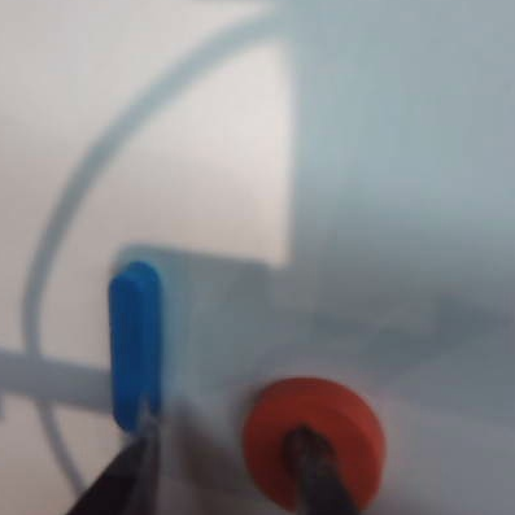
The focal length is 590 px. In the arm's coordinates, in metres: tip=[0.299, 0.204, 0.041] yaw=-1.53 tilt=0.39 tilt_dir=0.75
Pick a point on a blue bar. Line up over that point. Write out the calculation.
Blue bar: pixel (134, 343)
Spot straight below the gripper: (234, 424)
Gap right in the image ≈ -0.018 m
Gap up in the image ≈ 0.013 m
Image right, in the arm's axes = (cos(yaw), sin(yaw)) = (cos(-1.53), sin(-1.53)) = (0.041, -0.999)
Image up, in the arm's axes = (-sin(yaw), cos(yaw)) = (0.999, 0.041)
Move = gap right × image right + gap up × image up = -0.018 × (0.041, -0.999) + 0.013 × (0.999, 0.041) = (0.012, 0.019) m
Target = tip + move = (0.299, 0.204) + (0.012, 0.019) = (0.311, 0.223) m
Distance to move = √(0.012² + 0.019²) = 0.022 m
Lined up before moving (within 0.02 m)? 0.022 ≥ 0.02, so no
